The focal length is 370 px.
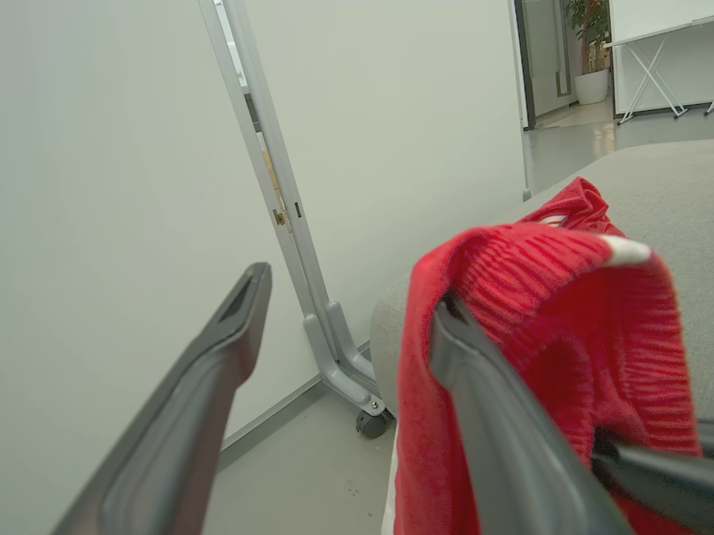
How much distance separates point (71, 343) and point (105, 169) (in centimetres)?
29.7

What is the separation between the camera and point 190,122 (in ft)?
2.091

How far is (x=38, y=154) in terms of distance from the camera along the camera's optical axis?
0.505 m

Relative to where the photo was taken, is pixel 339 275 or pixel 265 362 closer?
pixel 265 362

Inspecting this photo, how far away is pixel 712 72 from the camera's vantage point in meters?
2.839

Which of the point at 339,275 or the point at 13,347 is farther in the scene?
the point at 339,275

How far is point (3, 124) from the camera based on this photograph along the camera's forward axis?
471mm

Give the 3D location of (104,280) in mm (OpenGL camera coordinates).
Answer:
(-430, -23, -589)

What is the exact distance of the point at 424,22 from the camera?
95.1cm

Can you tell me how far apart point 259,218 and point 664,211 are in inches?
28.65

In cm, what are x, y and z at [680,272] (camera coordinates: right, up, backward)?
(40.4, -0.6, -47.1)

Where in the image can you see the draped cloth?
(547,334)

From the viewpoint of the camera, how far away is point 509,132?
4.151 ft

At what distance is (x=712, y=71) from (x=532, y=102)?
150.5 centimetres

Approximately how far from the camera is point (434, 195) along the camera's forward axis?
1076 mm

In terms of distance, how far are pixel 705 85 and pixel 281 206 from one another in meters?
3.873

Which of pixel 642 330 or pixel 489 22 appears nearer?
pixel 642 330

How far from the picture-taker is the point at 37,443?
0.559 m
